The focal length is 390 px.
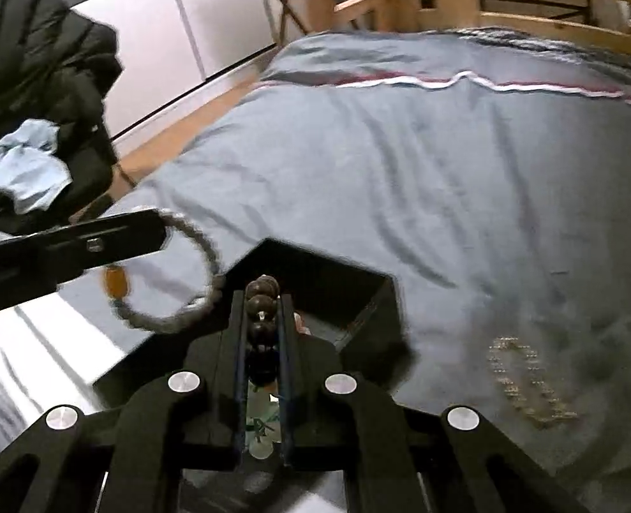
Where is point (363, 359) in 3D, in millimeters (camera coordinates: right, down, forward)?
(29, 60, 222)

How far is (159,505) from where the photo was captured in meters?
0.046

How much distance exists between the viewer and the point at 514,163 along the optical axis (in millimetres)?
347

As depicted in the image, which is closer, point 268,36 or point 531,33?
point 531,33

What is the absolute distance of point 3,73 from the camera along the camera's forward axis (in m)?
0.820

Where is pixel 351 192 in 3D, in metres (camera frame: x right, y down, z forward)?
(0.035, -0.062, 0.382)

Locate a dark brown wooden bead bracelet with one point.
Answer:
(260, 310)

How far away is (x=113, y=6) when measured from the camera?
1.483m

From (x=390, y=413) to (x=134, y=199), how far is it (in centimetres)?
48.5

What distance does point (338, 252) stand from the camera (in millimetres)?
340

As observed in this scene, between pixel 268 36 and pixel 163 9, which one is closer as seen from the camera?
pixel 163 9

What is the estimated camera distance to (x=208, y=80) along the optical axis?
2.144 meters

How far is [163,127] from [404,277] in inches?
80.91

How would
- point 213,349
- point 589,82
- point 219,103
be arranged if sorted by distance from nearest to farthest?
point 213,349
point 589,82
point 219,103

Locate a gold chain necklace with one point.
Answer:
[528,384]

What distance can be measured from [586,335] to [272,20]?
276.0 centimetres

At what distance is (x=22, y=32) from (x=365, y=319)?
4.268ft

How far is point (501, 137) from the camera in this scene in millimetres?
376

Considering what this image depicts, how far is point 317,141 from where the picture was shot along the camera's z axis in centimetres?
44.9
